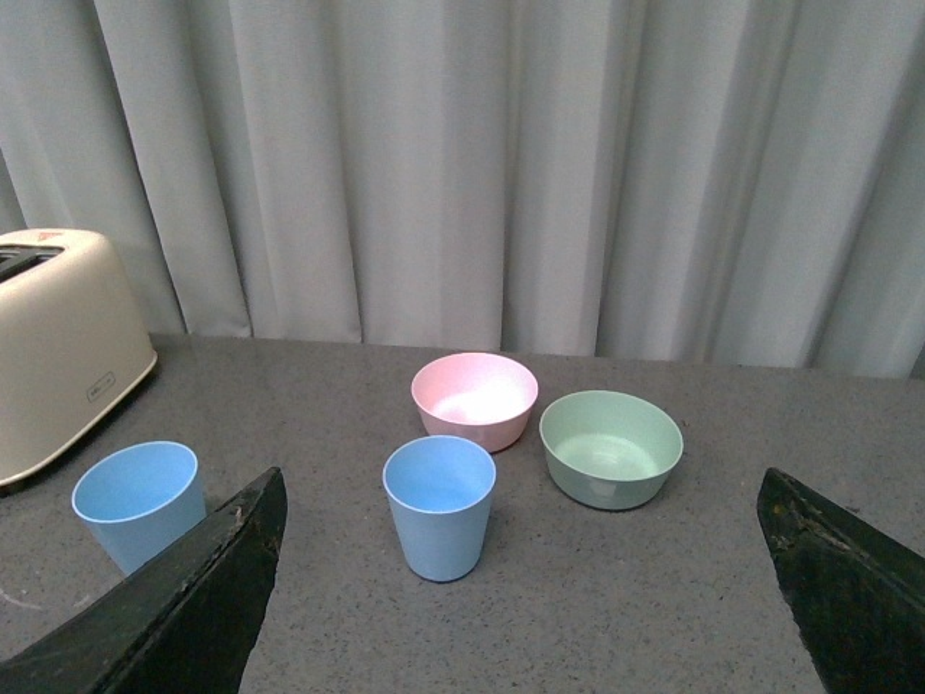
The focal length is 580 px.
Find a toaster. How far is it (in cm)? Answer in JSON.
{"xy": [75, 343], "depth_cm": 52.4}
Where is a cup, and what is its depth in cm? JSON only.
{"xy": [438, 477], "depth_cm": 43.6}
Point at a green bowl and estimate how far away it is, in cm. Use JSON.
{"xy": [612, 444], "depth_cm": 53.4}
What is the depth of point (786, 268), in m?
0.634
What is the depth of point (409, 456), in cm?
41.8
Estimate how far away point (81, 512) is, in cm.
36.2
